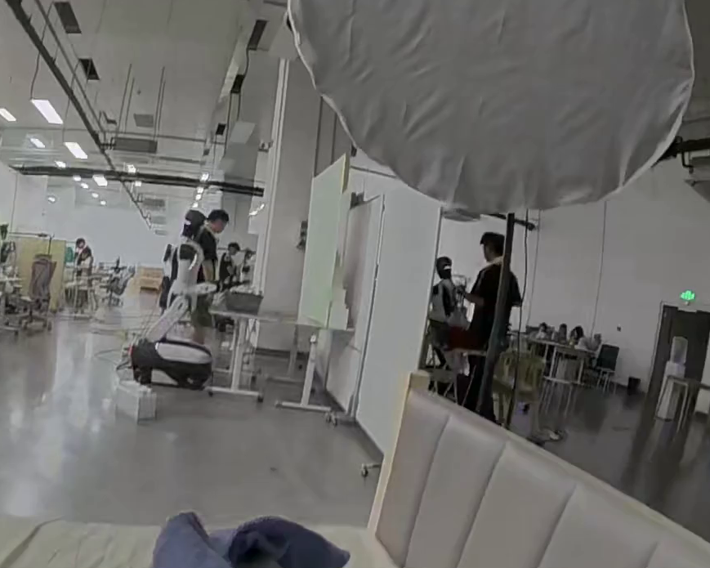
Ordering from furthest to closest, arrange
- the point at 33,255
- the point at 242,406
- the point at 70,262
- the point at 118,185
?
the point at 118,185, the point at 70,262, the point at 33,255, the point at 242,406

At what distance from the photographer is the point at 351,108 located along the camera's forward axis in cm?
105.0

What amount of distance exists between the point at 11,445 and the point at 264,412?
76.74 inches

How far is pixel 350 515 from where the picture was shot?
2.030 m

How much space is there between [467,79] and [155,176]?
665.8 cm

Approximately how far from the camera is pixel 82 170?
20.246 ft

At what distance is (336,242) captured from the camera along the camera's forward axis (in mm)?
3962

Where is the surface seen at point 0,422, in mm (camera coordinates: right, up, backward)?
(-2146, -811, -2158)

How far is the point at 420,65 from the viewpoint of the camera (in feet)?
3.048

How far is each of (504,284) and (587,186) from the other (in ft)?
1.495

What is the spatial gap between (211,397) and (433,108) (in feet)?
10.670

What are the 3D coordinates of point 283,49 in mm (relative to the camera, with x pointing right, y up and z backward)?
(-623, 2547, -4647)

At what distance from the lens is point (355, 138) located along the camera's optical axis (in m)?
1.099

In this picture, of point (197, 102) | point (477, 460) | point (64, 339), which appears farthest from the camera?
point (197, 102)

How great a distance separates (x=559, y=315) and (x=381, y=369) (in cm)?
665.5

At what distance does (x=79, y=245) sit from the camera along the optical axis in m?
5.906

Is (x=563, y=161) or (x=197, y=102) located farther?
(x=197, y=102)

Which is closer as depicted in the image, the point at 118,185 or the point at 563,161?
the point at 563,161

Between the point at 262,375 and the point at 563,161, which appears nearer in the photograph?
the point at 563,161

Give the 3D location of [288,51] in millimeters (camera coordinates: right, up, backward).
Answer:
(-580, 2540, -4703)

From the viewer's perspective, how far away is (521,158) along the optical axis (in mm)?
972

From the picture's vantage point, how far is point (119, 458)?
82.69 inches

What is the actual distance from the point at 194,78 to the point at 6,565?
765.6 centimetres
